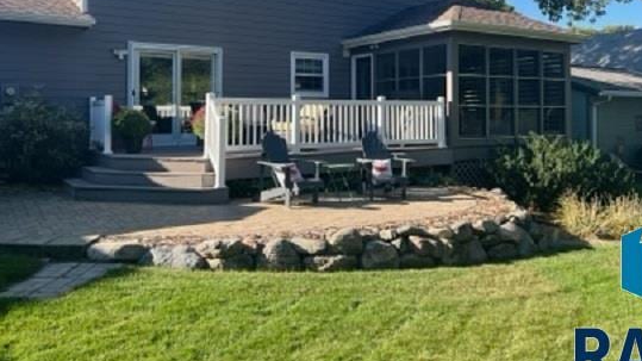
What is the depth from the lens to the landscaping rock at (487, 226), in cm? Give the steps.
Edge pixels: (472, 225), (499, 227)
Actual size across the view: about 33.8 cm
Size in the image = sqrt((499 - 472)^2 + (227 - 225)^2) = 27 px
Focal length: about 570 px
Depth = focal length * actual size / size in the image = 570 * 33.8 / 27 = 713.6 cm
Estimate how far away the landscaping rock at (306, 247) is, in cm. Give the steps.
Edge pixels: (290, 241), (326, 244)
Actual size across the view: about 38.1 cm
Size in the image = sqrt((326 - 290)^2 + (244 - 241)^2) = 36 px
Depth = focal length * actual size / size in the image = 570 * 38.1 / 36 = 603.2 cm
